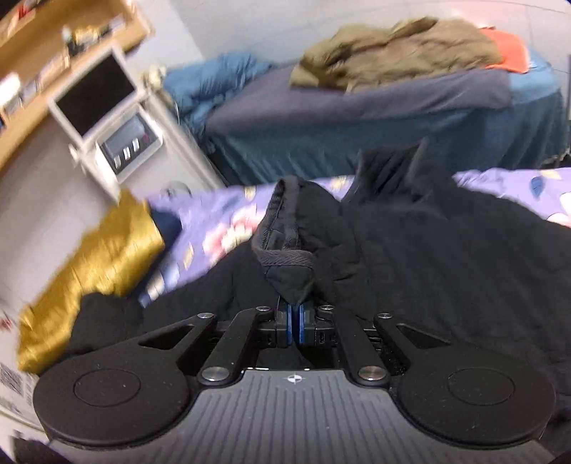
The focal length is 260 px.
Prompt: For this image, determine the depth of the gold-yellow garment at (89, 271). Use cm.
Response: 46.8 cm

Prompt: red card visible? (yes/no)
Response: no

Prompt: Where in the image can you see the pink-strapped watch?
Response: I don't see any pink-strapped watch in this image.

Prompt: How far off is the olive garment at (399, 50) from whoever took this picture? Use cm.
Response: 52.5 cm

